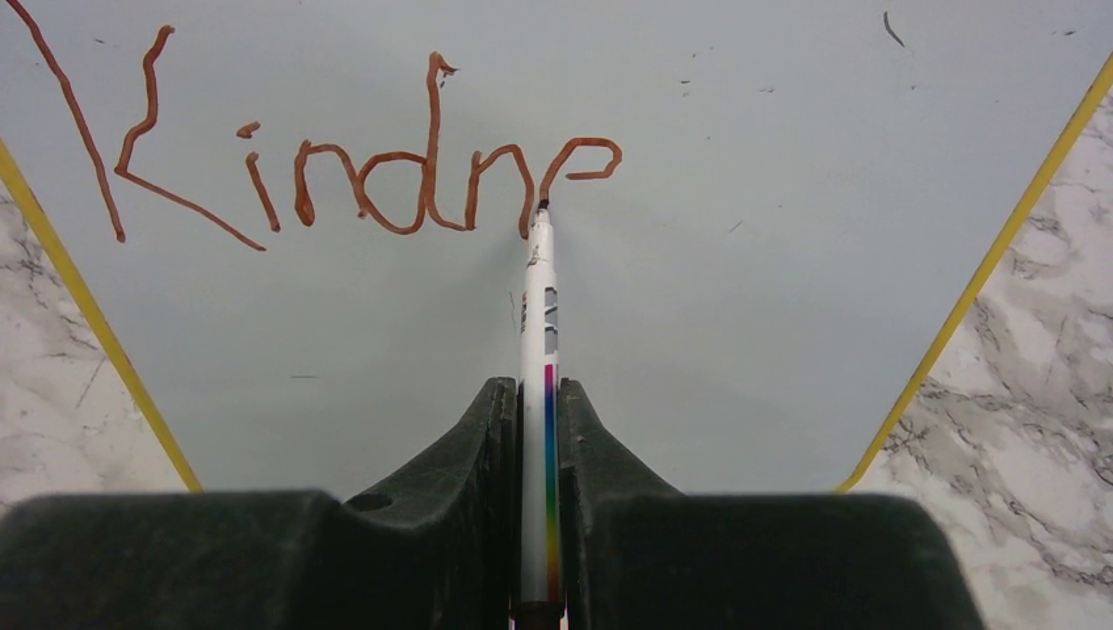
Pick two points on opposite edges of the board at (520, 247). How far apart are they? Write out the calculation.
Physical size: about 33.6 cm
Edges: (64, 247), (988, 247)
Size in pixels = 988 - 64 = 924 px
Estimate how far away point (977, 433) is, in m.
0.372
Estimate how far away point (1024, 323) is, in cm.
39.5
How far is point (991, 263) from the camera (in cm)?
22.4
